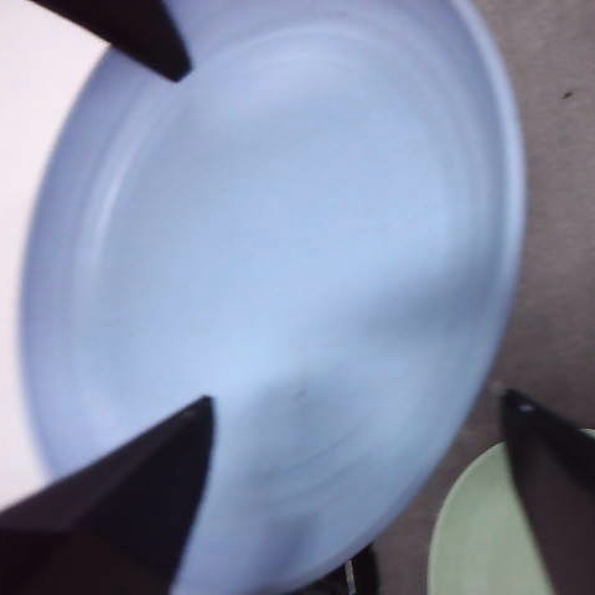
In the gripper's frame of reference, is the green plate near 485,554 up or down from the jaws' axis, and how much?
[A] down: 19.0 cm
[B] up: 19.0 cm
[A]
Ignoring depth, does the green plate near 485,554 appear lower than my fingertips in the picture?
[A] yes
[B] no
[A]
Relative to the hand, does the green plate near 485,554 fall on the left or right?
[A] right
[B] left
[A]
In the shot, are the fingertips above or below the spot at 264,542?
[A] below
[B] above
[B]
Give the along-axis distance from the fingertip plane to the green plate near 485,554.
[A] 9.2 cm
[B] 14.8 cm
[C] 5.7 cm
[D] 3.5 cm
[B]
